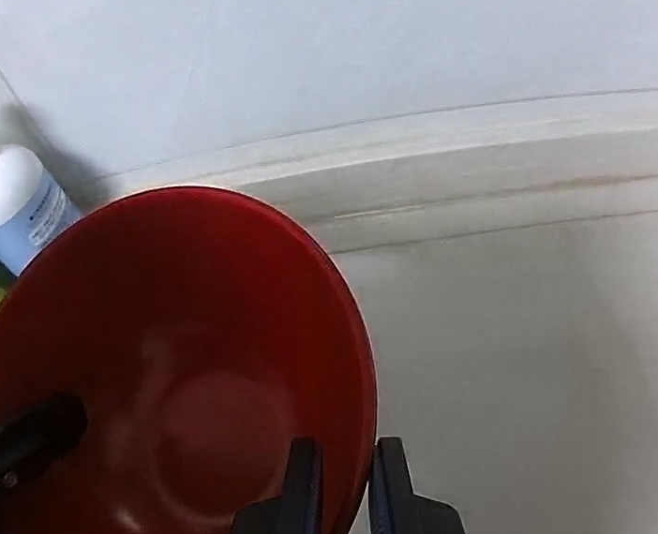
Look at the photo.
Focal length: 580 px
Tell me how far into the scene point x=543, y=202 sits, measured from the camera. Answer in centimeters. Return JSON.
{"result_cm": 34.9}
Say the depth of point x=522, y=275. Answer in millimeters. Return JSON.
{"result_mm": 322}
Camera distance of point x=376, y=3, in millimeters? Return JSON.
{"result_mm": 274}
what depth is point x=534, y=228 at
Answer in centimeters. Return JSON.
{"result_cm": 34.0}
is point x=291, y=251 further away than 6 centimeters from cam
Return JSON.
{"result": true}
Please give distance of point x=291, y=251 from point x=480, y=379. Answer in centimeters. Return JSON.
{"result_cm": 18.6}
